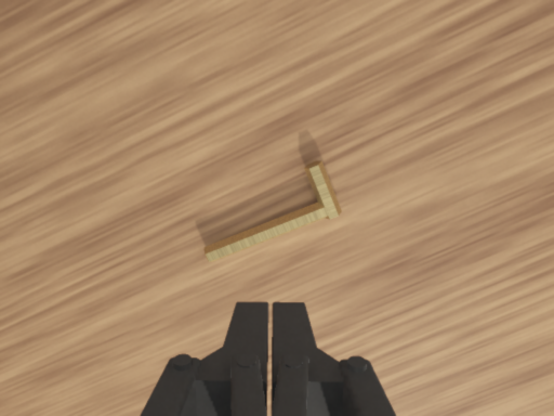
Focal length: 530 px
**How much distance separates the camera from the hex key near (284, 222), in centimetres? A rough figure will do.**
The depth is 24 centimetres.

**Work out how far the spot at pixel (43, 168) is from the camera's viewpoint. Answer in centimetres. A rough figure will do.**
Its depth is about 23 centimetres.

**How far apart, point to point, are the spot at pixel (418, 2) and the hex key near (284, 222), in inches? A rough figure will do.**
Approximately 4 inches.

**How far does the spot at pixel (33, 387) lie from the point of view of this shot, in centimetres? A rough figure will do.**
The spot at pixel (33, 387) sits about 27 centimetres away.

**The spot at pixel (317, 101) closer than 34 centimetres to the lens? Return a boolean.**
true

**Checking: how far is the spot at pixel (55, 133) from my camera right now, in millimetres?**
Around 229 millimetres.

